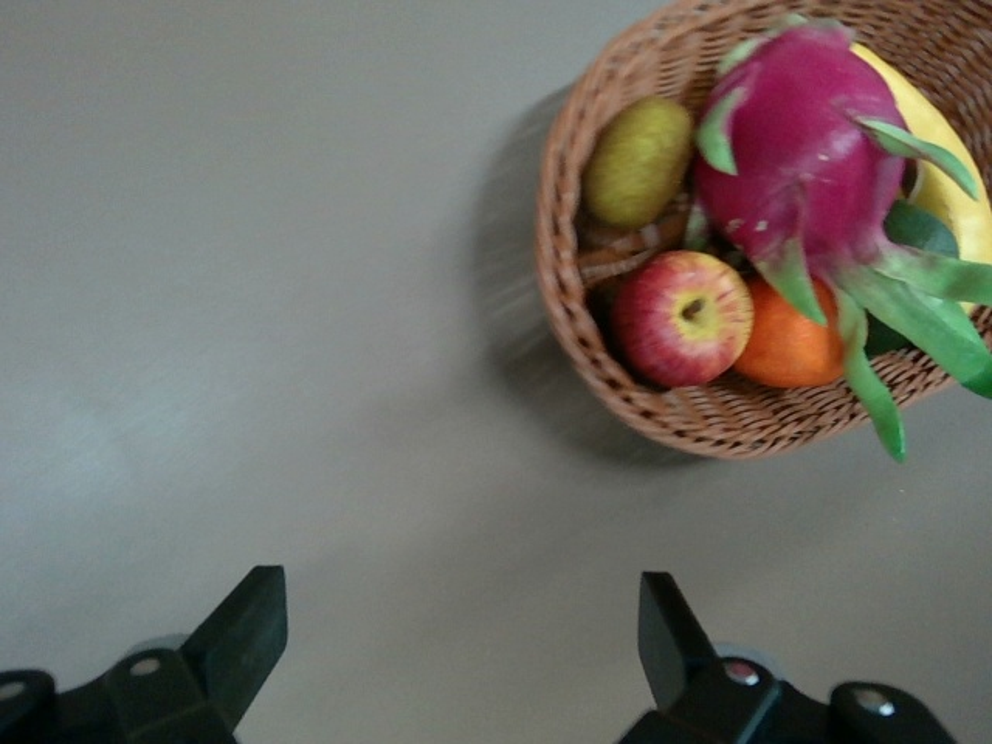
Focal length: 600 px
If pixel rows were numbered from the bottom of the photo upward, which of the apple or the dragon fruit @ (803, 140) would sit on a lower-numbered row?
The apple.
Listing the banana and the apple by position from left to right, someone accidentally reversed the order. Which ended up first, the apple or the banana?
The banana.
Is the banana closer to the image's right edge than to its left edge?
Yes.
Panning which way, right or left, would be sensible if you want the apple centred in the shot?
Right.
